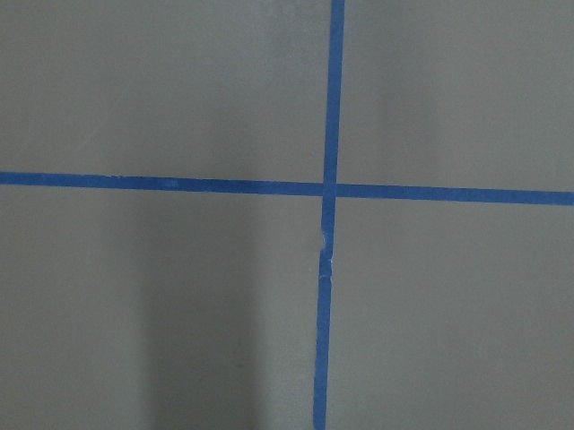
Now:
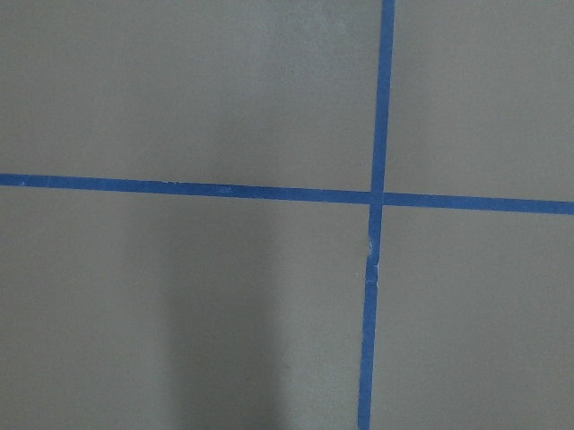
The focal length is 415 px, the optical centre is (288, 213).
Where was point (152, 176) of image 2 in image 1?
[94, 169]
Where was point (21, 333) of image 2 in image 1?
out of view
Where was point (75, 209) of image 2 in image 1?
[14, 205]
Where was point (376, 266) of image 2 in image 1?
[329, 260]
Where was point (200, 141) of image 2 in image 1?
[144, 132]
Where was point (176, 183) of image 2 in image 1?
[119, 176]
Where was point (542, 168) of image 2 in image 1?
[499, 156]
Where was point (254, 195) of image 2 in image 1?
[201, 188]
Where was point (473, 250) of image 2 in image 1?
[429, 242]
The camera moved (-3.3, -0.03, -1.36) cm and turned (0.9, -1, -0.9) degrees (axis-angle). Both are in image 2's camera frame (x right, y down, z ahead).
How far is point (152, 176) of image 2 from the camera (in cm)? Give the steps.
Same point in image 1: (94, 169)
Lens distortion: small
Corrected for the turn = (94, 169) rotated by (-0.9, 1, 0.9) degrees = (104, 173)
Parallax in x = 104 − 152 = -48 px
Pixels from centre = 104 − 288 = -184 px
Depth = (focal length × move right − pixels from centre × move ahead) / parallax = (415 × (-3.3) − (-184) × (-1.36)) / (-48) = (-1369.5 − 250.24) / (-48) = -1619.74 / (-48) = 33.7 cm
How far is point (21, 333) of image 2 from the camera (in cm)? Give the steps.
Same point in image 1: out of view, so can't triangulate
Depth by eye ≈ 34.4 cm
